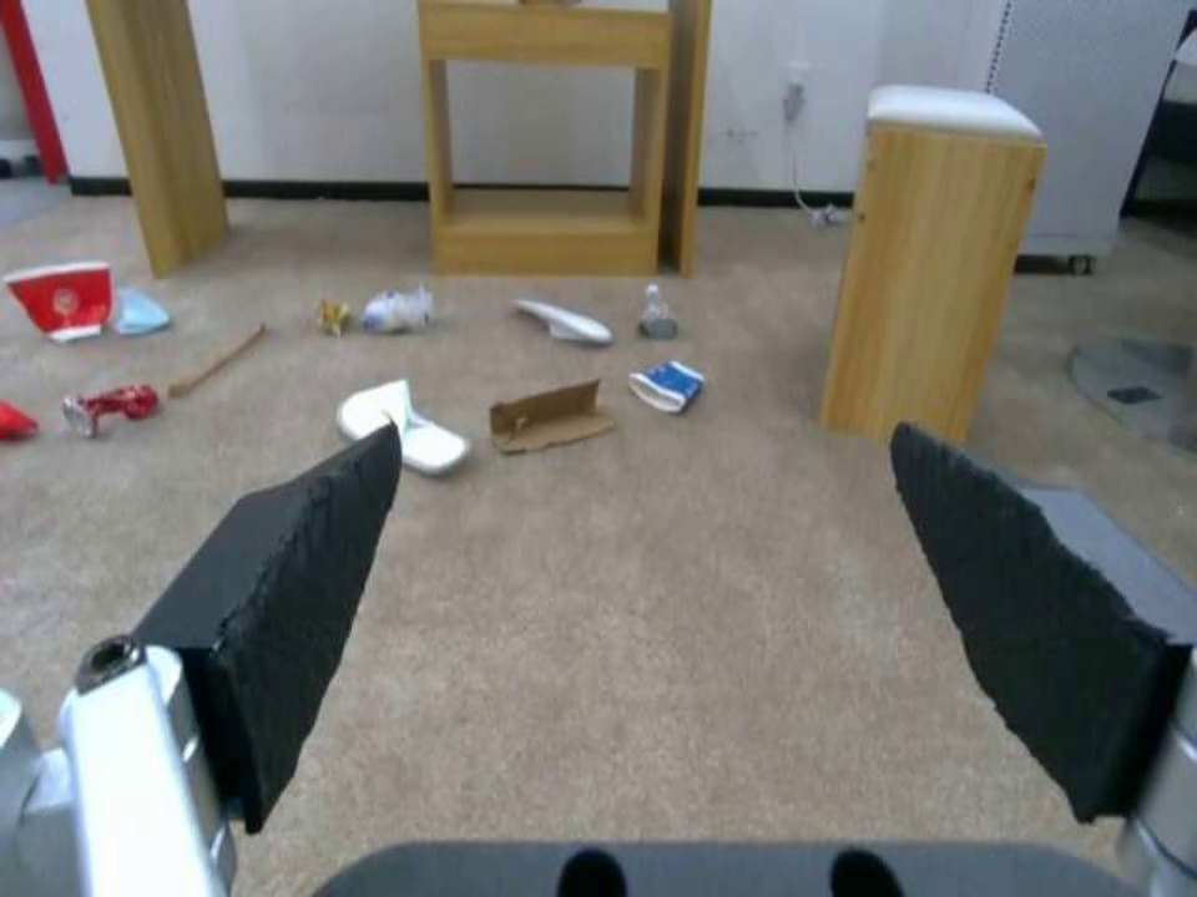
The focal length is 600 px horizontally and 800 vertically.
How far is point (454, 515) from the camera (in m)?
0.858
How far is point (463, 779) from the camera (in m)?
0.574
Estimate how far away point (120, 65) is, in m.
1.324
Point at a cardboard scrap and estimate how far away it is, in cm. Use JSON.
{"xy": [567, 415], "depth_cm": 104.5}
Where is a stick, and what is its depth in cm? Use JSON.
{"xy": [181, 388], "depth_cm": 106.4}
